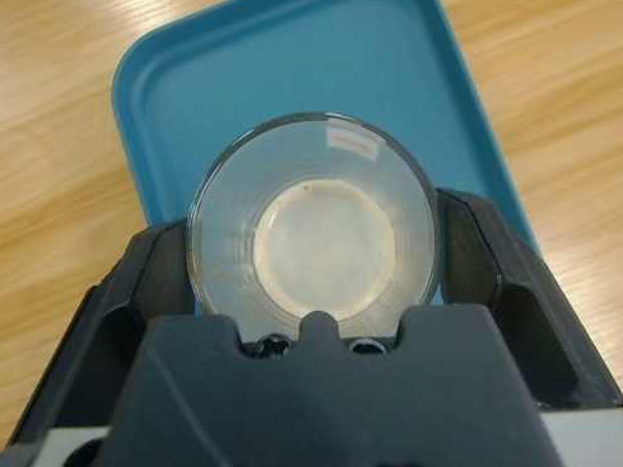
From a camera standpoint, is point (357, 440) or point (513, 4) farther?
point (513, 4)

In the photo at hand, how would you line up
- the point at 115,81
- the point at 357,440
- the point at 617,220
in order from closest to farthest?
the point at 357,440, the point at 617,220, the point at 115,81

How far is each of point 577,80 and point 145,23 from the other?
22.5 cm

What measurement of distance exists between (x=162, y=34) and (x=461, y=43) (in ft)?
0.497

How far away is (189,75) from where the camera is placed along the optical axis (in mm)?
198

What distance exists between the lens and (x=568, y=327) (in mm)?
69

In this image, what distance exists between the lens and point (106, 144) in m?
0.203

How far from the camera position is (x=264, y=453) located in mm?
44

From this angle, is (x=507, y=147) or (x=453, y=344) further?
(x=507, y=147)

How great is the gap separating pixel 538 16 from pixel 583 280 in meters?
0.131

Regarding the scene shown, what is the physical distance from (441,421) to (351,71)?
0.580 feet

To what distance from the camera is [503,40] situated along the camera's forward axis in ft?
0.596

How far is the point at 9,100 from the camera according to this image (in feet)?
0.695

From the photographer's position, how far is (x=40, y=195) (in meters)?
0.206

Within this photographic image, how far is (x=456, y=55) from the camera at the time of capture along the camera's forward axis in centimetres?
17.6

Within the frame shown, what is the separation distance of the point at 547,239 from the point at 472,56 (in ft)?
0.318

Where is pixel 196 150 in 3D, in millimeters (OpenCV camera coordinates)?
(-60, -43, 195)

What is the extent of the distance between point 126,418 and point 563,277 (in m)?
0.189

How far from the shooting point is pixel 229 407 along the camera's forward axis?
48 mm

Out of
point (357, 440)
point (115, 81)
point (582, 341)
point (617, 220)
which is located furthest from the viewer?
point (115, 81)

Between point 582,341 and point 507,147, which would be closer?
point 582,341

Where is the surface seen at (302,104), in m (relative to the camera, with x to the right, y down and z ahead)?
(-0.004, -0.066, 0.189)

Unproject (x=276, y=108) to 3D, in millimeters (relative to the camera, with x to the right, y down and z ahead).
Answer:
(-18, -64, 191)
